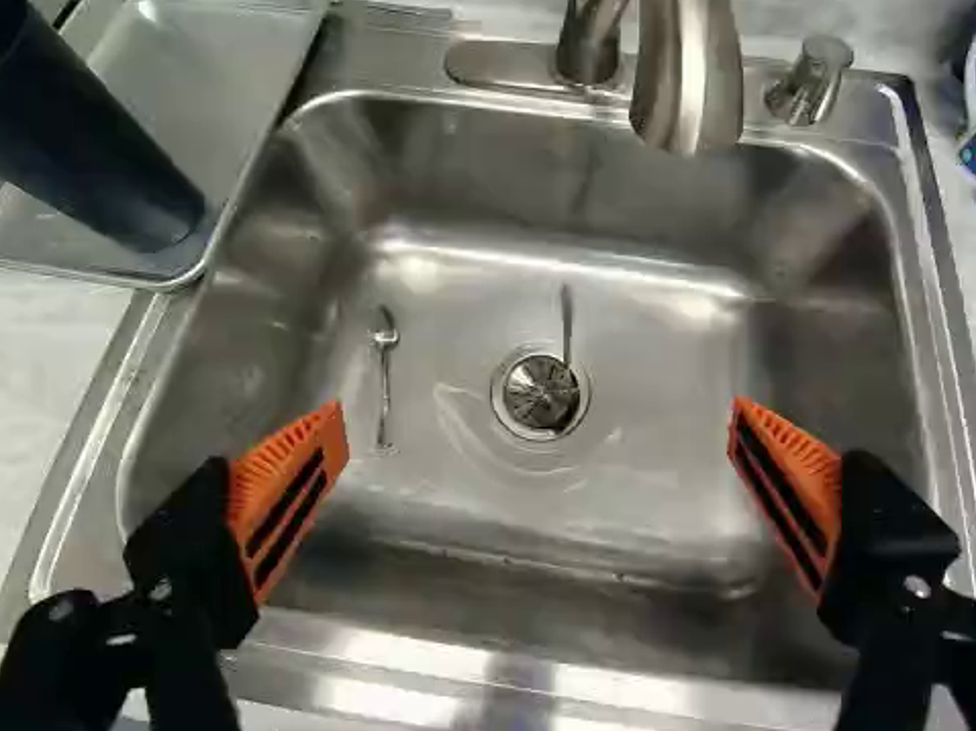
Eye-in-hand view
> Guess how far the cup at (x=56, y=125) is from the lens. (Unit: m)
0.268 m
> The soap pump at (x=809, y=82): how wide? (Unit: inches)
1.8 in
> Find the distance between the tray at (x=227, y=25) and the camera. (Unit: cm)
48.1 cm
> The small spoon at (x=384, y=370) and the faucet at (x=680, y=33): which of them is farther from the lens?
the small spoon
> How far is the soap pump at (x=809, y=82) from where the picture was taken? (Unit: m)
0.410 m
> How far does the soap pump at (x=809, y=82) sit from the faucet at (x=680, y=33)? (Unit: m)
0.275 m
